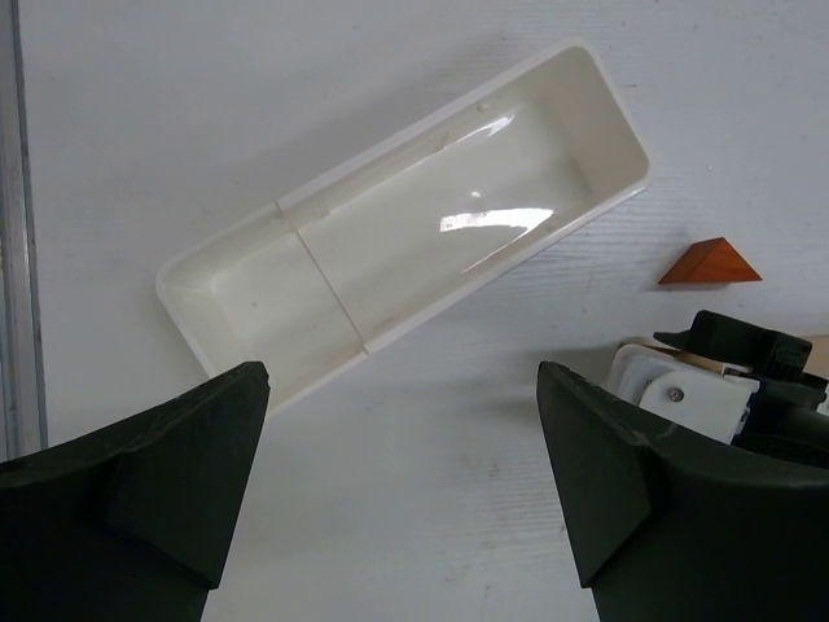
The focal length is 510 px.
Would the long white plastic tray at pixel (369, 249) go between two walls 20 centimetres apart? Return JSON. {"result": true}
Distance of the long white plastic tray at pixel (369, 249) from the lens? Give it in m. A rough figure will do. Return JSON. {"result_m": 0.33}
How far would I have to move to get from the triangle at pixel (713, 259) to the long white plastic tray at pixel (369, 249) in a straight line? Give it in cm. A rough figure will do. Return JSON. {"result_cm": 23}
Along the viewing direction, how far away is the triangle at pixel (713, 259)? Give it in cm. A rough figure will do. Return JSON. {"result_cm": 33}
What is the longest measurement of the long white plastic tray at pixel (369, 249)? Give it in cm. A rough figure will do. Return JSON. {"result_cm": 28}
